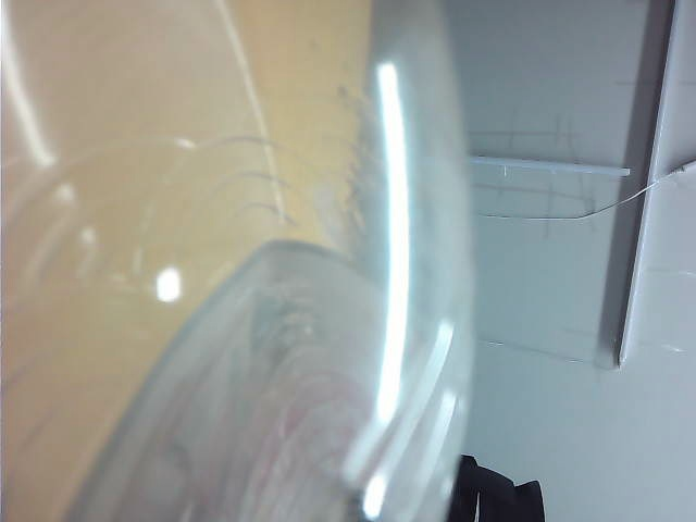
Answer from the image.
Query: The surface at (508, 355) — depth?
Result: about 173.5cm
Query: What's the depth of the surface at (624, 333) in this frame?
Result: about 163.7cm
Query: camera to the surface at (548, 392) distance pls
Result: about 170.9cm
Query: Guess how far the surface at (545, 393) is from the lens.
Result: about 171.1cm
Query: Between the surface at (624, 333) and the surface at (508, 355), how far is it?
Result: about 37.6cm
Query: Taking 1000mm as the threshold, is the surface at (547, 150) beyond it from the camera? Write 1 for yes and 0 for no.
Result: 1
